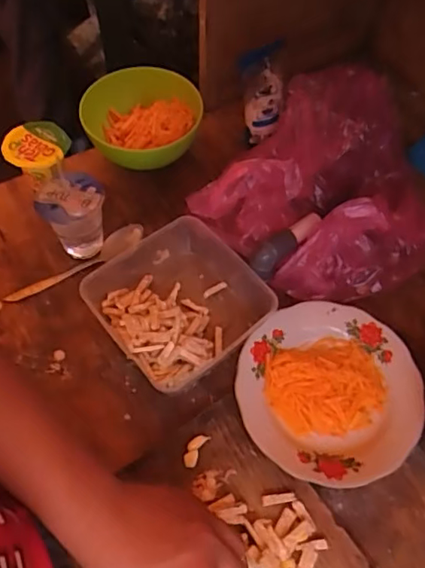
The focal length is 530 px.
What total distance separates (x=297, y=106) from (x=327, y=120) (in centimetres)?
3.9

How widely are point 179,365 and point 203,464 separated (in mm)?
96

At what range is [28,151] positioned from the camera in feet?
1.93

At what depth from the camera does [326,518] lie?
484 mm

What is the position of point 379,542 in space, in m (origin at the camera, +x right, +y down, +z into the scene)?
(0.151, 0.232, 0.488)

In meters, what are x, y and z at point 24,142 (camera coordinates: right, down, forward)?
(-0.211, -0.159, 0.593)

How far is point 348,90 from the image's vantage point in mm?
589

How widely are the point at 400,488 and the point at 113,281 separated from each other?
369mm

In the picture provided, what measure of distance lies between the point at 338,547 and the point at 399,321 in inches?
10.14

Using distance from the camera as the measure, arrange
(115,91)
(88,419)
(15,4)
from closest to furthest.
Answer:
(88,419) → (115,91) → (15,4)

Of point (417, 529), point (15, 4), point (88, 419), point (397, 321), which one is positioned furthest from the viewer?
point (15, 4)

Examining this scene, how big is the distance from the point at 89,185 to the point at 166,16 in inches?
66.00

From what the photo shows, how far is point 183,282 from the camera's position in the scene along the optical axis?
61.3 centimetres

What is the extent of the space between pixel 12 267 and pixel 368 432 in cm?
43.2

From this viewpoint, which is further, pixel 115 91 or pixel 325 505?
pixel 115 91

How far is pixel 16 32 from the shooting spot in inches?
51.64

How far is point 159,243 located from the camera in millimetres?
626

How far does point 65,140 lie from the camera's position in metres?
0.61

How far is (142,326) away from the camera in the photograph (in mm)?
546

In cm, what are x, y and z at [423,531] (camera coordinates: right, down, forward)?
(19.2, 22.4, 49.1)

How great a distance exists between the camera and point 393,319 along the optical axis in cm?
61.5

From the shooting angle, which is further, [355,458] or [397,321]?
[397,321]
